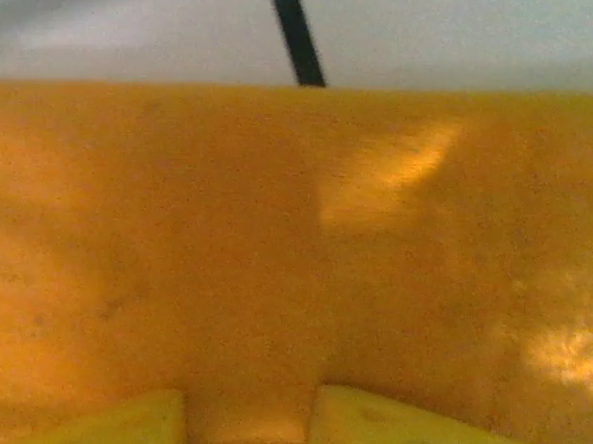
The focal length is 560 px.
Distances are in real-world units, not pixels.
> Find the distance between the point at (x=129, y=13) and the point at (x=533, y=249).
~6.7 centimeters.
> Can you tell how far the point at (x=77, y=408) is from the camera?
~9.0 centimeters.
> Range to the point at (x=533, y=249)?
~8.2 centimeters.
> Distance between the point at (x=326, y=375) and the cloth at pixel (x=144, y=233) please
~3.6 centimeters.
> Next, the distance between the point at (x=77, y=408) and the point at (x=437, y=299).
~6.1 centimeters.
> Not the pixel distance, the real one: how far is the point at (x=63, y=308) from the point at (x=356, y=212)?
~4.8 centimeters.
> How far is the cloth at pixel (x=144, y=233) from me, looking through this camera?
~8.2 centimeters.
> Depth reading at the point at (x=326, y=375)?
~8.7 centimeters.
